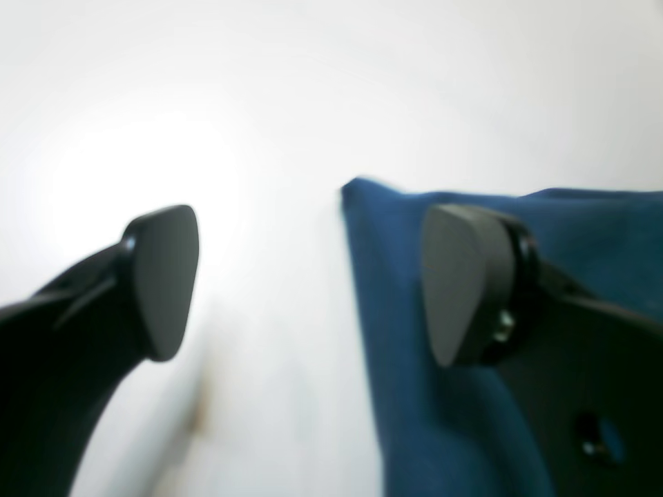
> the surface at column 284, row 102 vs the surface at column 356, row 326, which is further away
surface at column 284, row 102
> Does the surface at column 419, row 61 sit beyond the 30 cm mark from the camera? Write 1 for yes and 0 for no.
0
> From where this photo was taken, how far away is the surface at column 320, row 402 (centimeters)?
14.5
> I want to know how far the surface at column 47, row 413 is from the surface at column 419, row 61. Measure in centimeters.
24.4
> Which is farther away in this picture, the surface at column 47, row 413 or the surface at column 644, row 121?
surface at column 644, row 121
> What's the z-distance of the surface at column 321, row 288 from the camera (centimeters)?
16.2
